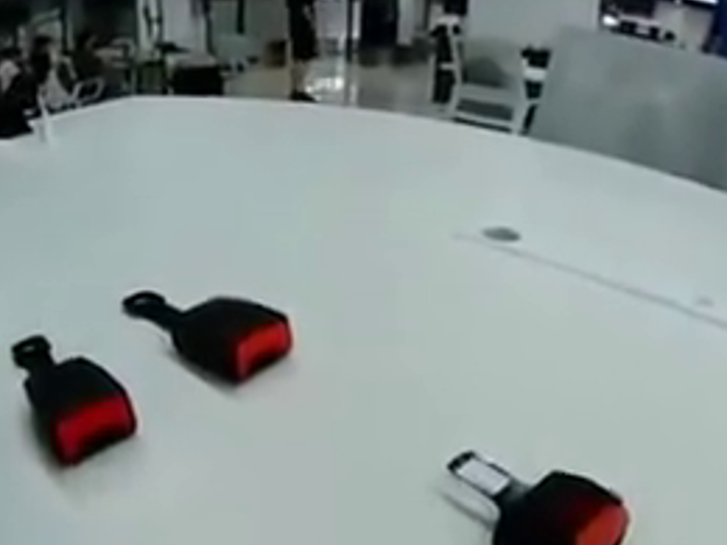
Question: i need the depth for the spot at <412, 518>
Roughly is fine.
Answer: 249 millimetres or so.

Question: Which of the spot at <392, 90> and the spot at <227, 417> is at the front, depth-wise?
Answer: It looks like the spot at <227, 417> is nearer.

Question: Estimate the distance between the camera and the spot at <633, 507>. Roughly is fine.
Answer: Close to 254 millimetres.

